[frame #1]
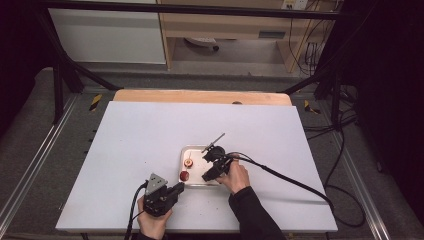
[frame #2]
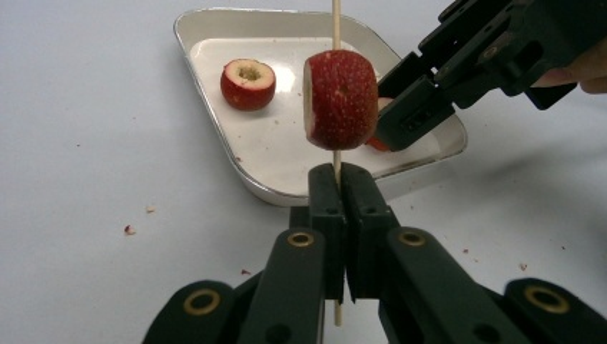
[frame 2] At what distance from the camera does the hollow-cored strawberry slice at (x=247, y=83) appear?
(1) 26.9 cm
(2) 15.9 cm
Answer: 2
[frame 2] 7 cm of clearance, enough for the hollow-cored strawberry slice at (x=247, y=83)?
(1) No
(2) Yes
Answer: 2
